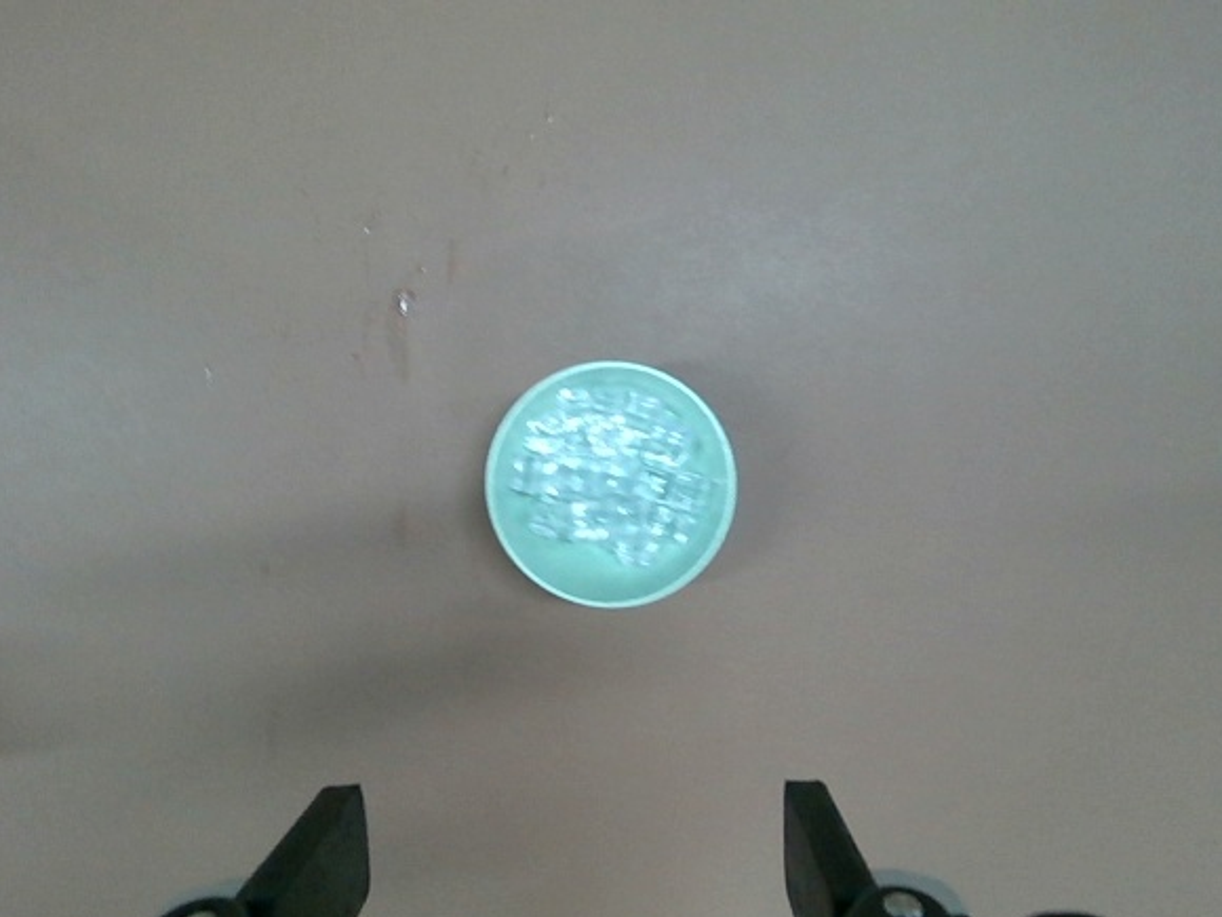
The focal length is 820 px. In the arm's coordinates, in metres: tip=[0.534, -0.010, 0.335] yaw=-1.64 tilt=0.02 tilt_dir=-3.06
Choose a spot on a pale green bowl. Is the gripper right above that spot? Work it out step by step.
Pale green bowl: at (584, 574)
Going straight down, the gripper lands at: (602, 535)
Offset right in the picture: about -0.011 m
Offset up in the picture: about -0.022 m
Picture right, in the arm's axes = (cos(yaw), sin(yaw)) = (cos(-1.64), sin(-1.64)) = (-0.069, -0.998)
Picture up, in the arm's axes = (-sin(yaw), cos(yaw)) = (0.998, -0.069)
Move = offset right * picture right + offset up * picture up = -0.011 * (-0.069, -0.998) + (-0.022) * (0.998, -0.069) = (-0.021, 0.012) m
Goal = tip + move = (0.534, -0.010) + (-0.021, 0.012) = (0.513, 0.002) m
Distance to move = sqrt((-0.021)^2 + 0.012^2) = 0.024 m
Lined up (within 0.02 m)? 0.024 >= 0.02, so no
